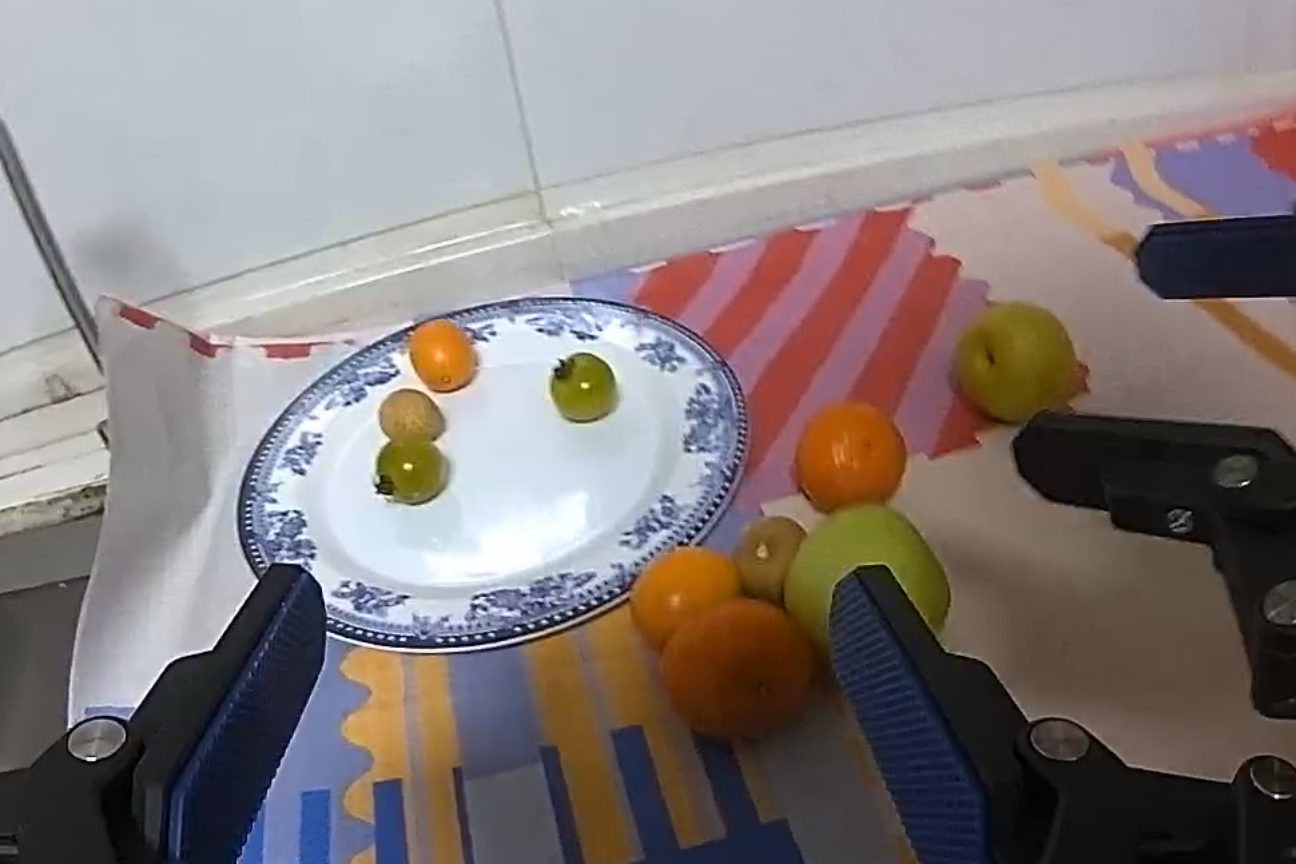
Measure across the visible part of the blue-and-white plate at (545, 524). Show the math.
True size ≈ 21.1 cm
Edges: (250, 559), (741, 391)
Size in pixels = √((741 − 250)² + (559 − 391)²) = 519 px
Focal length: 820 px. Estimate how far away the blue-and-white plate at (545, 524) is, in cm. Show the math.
Distance = focal length × true size ÷ size in pixels = 820 × 21.1 ÷ 519 = 33.3 cm
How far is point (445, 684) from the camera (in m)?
0.255
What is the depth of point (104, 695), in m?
0.284
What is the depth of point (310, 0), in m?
0.356
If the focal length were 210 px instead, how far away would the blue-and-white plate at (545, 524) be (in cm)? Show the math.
Distance = focal length × true size ÷ size in pixels = 210 × 21.1 ÷ 519 = 8.5 cm
